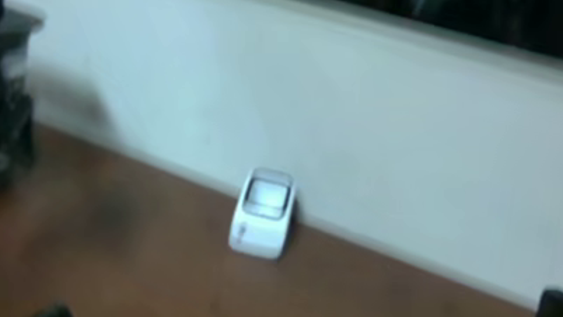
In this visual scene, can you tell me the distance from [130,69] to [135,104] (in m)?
0.07

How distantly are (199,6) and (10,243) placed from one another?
0.47 metres

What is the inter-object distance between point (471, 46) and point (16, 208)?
0.74 metres

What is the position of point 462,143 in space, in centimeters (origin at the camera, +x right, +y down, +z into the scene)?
(28.4, -2.3, 70.1)

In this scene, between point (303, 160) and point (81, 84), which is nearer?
point (303, 160)

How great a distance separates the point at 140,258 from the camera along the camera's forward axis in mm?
674

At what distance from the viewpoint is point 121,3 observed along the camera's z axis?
85.0 cm

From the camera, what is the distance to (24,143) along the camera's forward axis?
0.48m

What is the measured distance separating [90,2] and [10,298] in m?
0.56

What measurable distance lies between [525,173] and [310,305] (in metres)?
0.38

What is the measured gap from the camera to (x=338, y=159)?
0.80 metres

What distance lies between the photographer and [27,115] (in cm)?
48.1

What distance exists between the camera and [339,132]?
2.551 ft

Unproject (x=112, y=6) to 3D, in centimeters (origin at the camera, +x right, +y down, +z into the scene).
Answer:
(-31.4, -28.3, 86.1)

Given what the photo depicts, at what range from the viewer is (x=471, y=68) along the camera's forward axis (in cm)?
65.5

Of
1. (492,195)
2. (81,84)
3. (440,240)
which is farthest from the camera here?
(81,84)

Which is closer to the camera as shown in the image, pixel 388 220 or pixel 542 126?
pixel 542 126

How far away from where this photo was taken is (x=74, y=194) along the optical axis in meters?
0.79

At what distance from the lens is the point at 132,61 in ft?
2.93

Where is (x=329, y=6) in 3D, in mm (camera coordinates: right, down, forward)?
(78, -241, 724)

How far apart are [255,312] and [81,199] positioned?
0.37 meters

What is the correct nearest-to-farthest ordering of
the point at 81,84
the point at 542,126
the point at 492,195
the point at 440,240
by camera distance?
the point at 542,126
the point at 492,195
the point at 440,240
the point at 81,84

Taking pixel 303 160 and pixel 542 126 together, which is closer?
pixel 542 126
